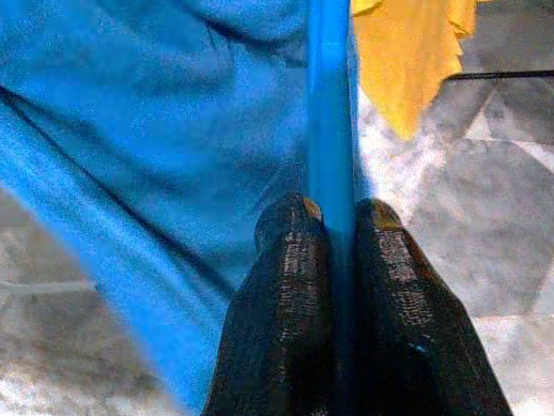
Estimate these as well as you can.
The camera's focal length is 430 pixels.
Question: I want the one farther from the camera, point x=547, y=267 or point x=442, y=212.
Answer: Point x=442, y=212

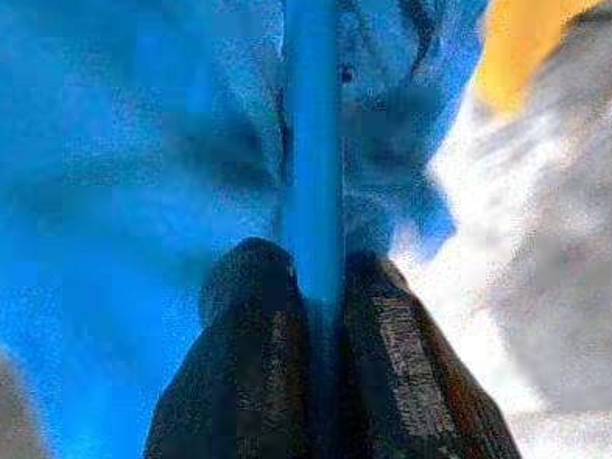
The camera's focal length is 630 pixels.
Question: I want the one farther from the camera, point x=592, y=109 or point x=590, y=321.
Answer: Point x=592, y=109

